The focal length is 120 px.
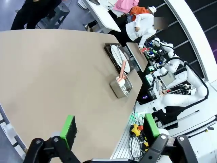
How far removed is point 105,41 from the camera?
0.932m

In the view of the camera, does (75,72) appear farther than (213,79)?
No

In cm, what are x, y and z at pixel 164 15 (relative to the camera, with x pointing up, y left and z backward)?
(262.7, -219.6, -393.4)

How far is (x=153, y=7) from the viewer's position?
2707 mm

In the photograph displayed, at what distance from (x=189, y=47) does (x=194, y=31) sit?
0.690 metres

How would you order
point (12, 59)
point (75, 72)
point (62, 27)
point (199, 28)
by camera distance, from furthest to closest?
point (199, 28), point (62, 27), point (75, 72), point (12, 59)

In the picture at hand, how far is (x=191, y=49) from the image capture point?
3943mm

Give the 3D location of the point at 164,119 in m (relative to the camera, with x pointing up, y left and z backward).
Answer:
(-0.771, -1.195, -2.361)

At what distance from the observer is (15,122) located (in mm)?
230

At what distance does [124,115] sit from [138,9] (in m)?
3.128

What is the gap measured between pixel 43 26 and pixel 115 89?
5.482 feet

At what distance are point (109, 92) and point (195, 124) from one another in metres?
3.156

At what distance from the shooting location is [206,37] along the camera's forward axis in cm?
326.9

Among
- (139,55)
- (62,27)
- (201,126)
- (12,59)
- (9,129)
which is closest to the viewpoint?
(9,129)

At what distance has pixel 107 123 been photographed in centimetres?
52.5

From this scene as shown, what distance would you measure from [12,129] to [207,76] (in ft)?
17.659

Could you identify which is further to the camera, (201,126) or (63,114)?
(201,126)

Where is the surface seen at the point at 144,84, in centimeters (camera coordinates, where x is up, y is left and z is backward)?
(-1.7, -67.1, -220.1)

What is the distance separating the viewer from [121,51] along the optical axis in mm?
1085

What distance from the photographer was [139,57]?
2.497 metres

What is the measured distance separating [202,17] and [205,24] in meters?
0.279

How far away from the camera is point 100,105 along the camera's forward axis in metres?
0.544

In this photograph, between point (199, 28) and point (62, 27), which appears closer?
point (62, 27)
